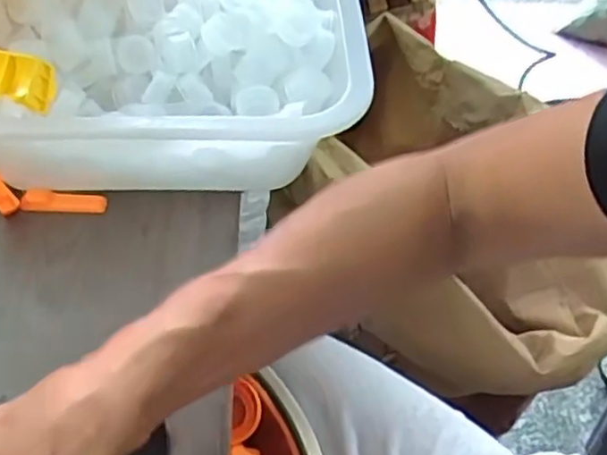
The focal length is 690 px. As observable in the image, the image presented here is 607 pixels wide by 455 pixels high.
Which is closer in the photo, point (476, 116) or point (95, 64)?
point (95, 64)

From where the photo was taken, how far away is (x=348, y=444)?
0.55 m

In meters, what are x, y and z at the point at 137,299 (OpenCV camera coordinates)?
(-0.107, 0.047, 0.437)

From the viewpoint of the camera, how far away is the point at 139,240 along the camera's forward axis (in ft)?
1.54

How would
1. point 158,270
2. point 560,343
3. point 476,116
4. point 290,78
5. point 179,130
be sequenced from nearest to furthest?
1. point 179,130
2. point 158,270
3. point 290,78
4. point 560,343
5. point 476,116

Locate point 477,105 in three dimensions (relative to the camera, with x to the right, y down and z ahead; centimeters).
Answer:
(18.7, -13.3, 81.4)

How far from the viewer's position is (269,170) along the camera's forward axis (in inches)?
18.79

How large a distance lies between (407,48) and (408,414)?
1.506 ft

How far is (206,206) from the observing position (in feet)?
1.61

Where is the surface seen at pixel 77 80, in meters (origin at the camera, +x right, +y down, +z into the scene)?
(-0.164, -0.107, 0.491)

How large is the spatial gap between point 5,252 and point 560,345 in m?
0.47

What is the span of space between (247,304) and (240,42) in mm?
274

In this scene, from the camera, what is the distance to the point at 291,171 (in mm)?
485

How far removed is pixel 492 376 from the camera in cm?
68.3

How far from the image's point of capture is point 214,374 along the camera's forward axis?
289mm

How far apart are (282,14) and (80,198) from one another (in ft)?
0.64

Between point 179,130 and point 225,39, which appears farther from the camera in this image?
point 225,39

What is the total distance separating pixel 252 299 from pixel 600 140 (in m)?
0.15

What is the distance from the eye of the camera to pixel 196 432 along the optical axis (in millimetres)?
359

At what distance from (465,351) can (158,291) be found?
0.34 m

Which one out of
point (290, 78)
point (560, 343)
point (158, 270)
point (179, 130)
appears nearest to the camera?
point (179, 130)

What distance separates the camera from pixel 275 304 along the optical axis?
0.30m

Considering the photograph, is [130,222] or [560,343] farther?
[560,343]
